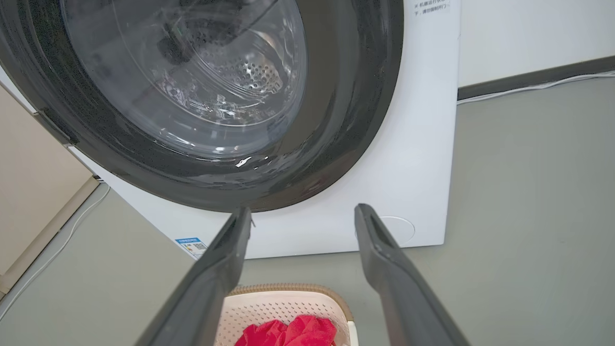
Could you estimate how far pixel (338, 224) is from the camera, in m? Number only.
0.515
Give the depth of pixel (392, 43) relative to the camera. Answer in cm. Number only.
25.0
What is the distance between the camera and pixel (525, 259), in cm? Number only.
46.4
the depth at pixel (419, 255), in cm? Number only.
53.0
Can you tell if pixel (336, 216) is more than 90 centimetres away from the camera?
No
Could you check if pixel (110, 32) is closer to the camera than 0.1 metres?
No
